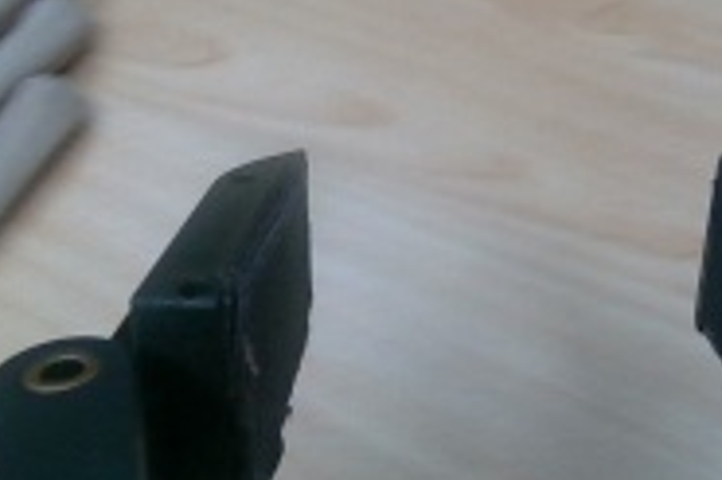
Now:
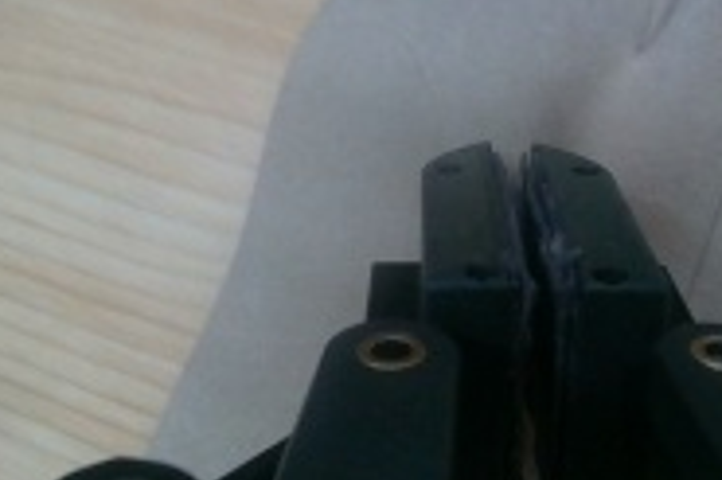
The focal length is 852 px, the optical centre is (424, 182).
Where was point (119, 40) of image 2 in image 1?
out of view
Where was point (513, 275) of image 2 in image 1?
on the gripper
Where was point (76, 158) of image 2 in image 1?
out of view
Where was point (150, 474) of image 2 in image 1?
on the gripper
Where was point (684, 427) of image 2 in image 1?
on the gripper
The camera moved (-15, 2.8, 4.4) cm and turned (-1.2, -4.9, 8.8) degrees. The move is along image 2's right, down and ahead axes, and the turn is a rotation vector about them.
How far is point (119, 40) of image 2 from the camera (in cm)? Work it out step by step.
In image 1: out of view, so can't triangulate
Depth by eye: about 21.2 cm
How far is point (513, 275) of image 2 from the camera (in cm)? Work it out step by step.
In image 1: it moves with the camera, so can't triangulate
Depth by eye: about 7.8 cm
